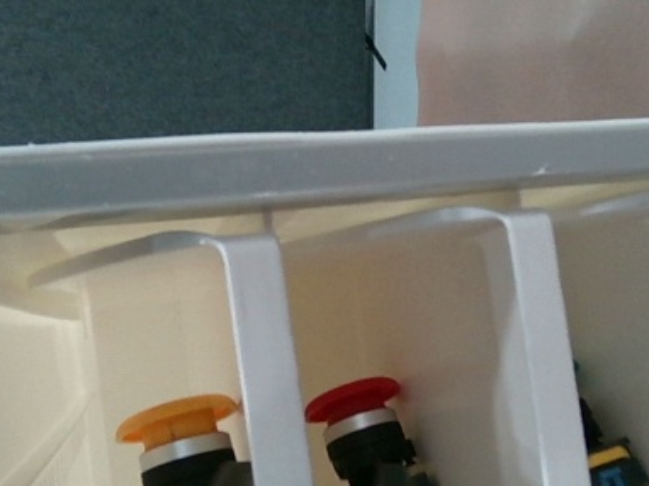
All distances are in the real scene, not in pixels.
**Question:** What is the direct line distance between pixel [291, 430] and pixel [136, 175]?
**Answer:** I get 6 cm.

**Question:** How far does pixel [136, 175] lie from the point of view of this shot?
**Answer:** It's about 13 cm away.

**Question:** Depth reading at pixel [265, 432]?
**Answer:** Depth: 13 cm.

